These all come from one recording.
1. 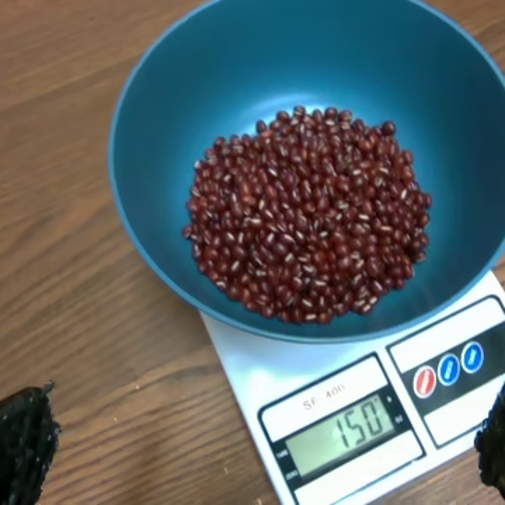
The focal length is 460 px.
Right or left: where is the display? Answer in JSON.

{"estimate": "right"}

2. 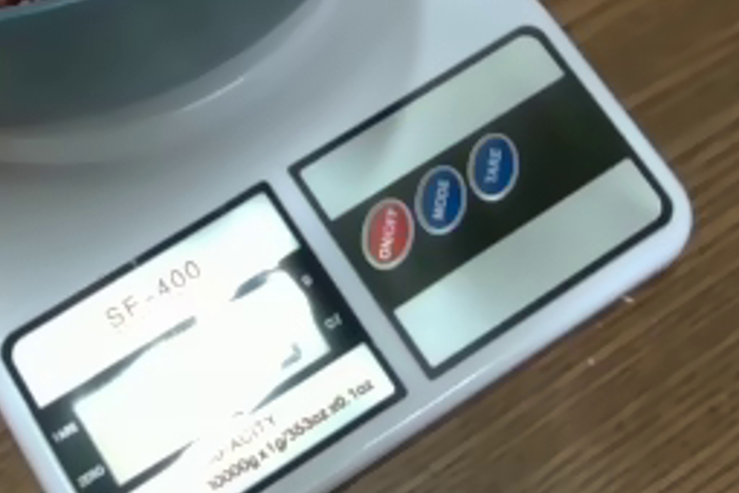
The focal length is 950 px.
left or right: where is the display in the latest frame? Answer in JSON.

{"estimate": "left"}

